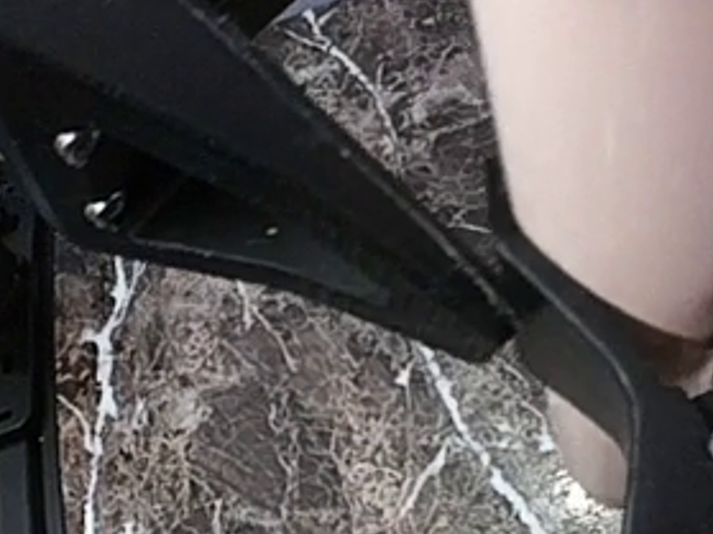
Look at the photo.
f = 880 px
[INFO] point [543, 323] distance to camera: 11.1 cm
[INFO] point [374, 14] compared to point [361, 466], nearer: point [361, 466]
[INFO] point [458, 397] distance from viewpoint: 36.6 cm
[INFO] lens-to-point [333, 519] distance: 34.7 cm
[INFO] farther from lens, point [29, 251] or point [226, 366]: point [29, 251]
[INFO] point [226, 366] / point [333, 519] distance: 10.0 cm
